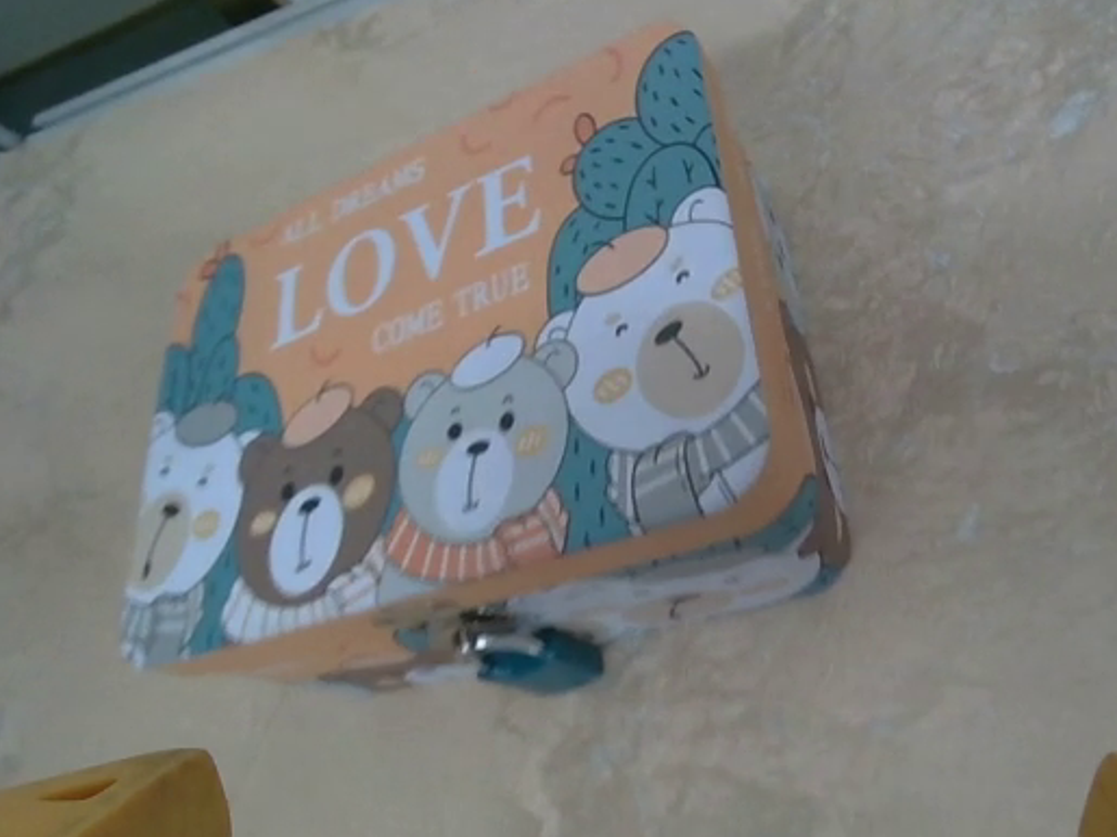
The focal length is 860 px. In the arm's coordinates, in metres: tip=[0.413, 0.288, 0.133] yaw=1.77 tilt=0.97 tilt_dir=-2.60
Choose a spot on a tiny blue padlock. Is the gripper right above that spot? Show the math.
Tiny blue padlock: at (532, 658)
Spot straight below the gripper: (884, 831)
Gap right in the image ~ -0.076 m
Gap up in the image ~ 0.040 m
Image right, in the arm's axes = (cos(yaw), sin(yaw)) = (cos(1.77), sin(1.77)) = (-0.198, 0.980)
Image up, in the arm's axes = (-sin(yaw), cos(yaw)) = (-0.980, -0.198)
Move = gap right * image right + gap up * image up = -0.076 * (-0.198, 0.980) + 0.040 * (-0.980, -0.198) = (-0.024, -0.082) m
New position = tip + move = (0.413, 0.288) + (-0.024, -0.082) = (0.389, 0.206) m
Length of the move = sqrt((-0.024)**2 + (-0.082)**2) = 0.085 m
Lined up (within 0.02 m)? 0.085 >= 0.02, so no
